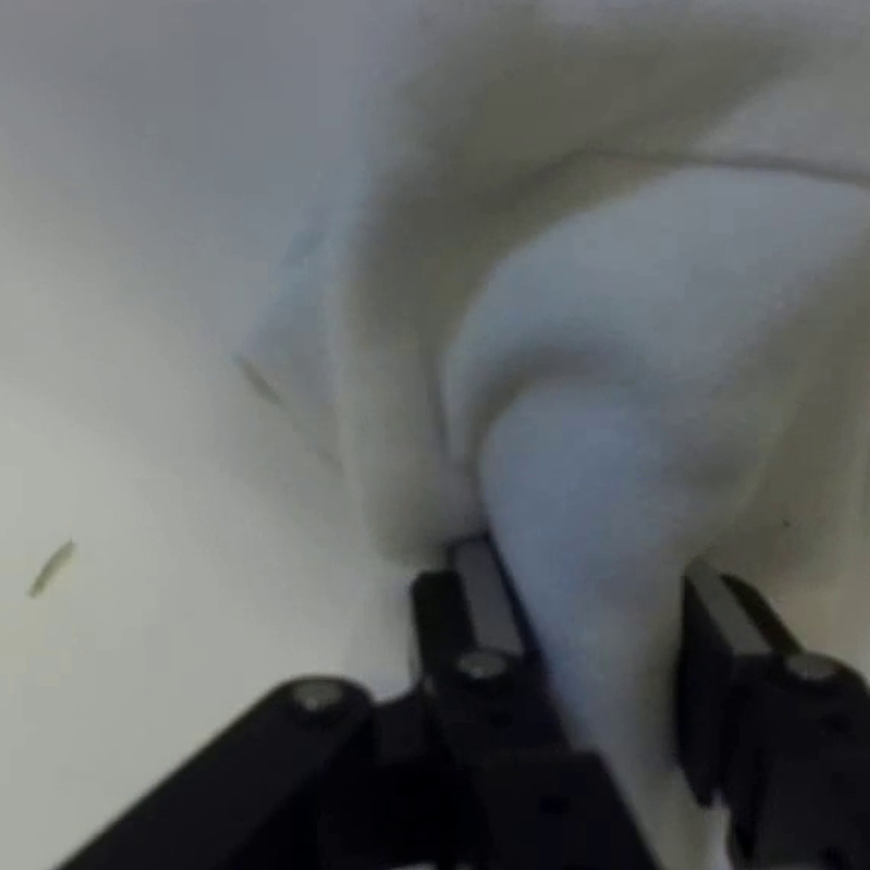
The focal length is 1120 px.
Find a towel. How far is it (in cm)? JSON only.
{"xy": [607, 258], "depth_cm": 14.1}
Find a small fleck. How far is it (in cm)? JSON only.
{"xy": [63, 556], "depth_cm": 19.2}
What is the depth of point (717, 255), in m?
0.138
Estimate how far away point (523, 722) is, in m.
0.118
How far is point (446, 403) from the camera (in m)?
0.156
